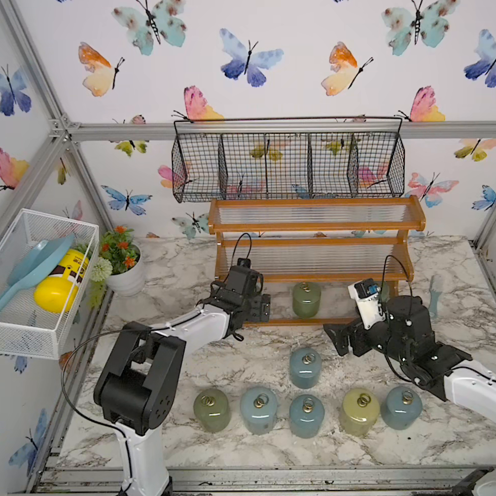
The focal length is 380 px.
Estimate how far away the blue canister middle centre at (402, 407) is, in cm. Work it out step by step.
Edges: (382, 407), (422, 407)
Physical span ≈ 8.6 cm
Span in pixels = 422 − 382 = 40 px
Distance = focal length × physical span ÷ span in pixels = 380 × 8.6 ÷ 40 = 81.7 cm
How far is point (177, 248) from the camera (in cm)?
122.6
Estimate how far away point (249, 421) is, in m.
0.820
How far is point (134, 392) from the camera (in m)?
0.519
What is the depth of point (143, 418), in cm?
50.1
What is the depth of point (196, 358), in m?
0.981
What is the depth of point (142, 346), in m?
0.559
